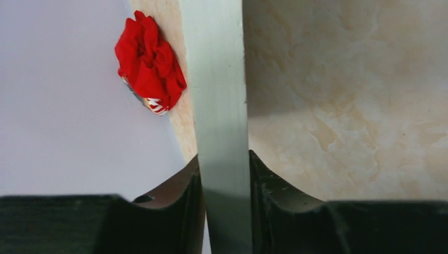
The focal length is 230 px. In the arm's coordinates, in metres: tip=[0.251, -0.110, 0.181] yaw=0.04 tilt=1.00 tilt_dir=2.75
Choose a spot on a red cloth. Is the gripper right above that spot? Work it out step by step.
Red cloth: pixel (150, 68)
Where the gripper would land: (359, 101)
Error right in the picture ≈ -0.397 m
Error up in the picture ≈ -0.040 m, ignoring height (the point only appears above the landing spot because of the viewpoint)
Picture right, in the arm's axes = (cos(yaw), sin(yaw)) = (cos(0.04), sin(0.04)) = (0.999, 0.040)
Picture up, in the arm's axes = (-sin(yaw), cos(yaw)) = (-0.040, 0.999)
Move = error right × picture right + error up × picture up = -0.397 × (0.999, 0.040) + (-0.040) × (-0.040, 0.999) = (-0.395, -0.056) m
New position = tip + move = (0.251, -0.110) + (-0.395, -0.056) = (-0.144, -0.166) m
Length of the move = √((-0.395)² + (-0.056)²) = 0.399 m
Lined up (within 0.02 m)? 0.399 ≥ 0.02, so no
